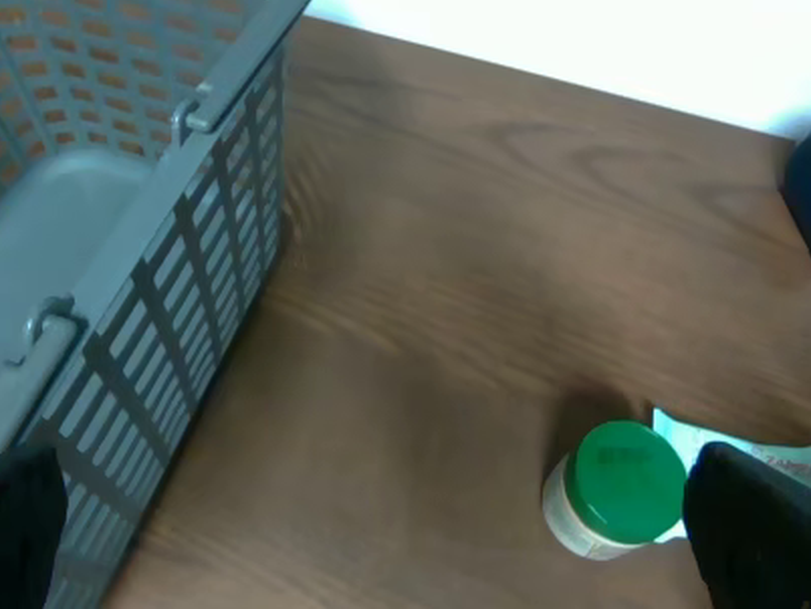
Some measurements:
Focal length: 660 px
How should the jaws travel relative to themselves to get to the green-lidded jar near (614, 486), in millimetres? right 140 millimetres, down 216 millimetres, forward 204 millimetres
